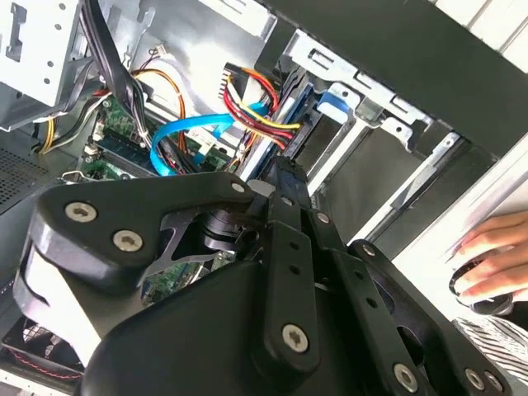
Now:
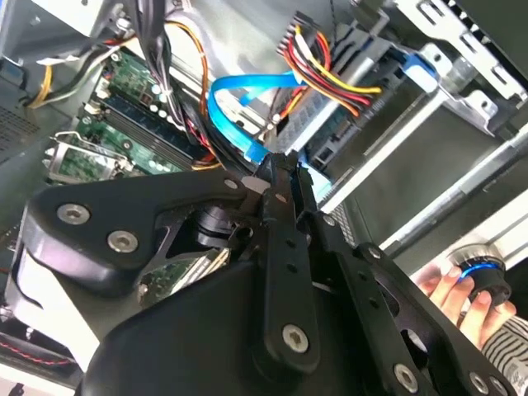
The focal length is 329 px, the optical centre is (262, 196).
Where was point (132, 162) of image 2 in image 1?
hidden
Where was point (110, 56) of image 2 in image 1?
[101, 103]
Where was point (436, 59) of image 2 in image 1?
[344, 95]
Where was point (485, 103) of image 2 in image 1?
[399, 128]
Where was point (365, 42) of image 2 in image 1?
[300, 78]
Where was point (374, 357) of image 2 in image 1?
on the gripper
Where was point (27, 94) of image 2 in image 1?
[39, 141]
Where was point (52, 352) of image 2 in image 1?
[67, 368]
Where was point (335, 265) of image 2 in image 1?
on the gripper
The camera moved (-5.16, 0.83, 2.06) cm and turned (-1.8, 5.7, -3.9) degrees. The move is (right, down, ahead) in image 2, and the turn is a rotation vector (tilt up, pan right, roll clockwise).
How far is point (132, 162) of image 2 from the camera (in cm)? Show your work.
Same point in image 1: hidden, so can't triangulate
Depth ≈ 34.2 cm
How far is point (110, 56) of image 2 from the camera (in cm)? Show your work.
Same point in image 1: (101, 103)
Lens distortion: small
Corrected for the turn = (101, 103) rotated by (1.8, -5.7, 3.9) degrees = (64, 74)
Parallax in x = 64 − 110 = -46 px
Pixels from centre = 64 − 262 = -198 px
Depth = (focal length × move right − pixels from centre × move ahead) ÷ parallax = (329 × (-5.16) − (-198) × 2.06) ÷ (-46) = (-1697.64 − (-407.88)) ÷ (-46) = -1289.76 ÷ (-46) = 28.0 cm
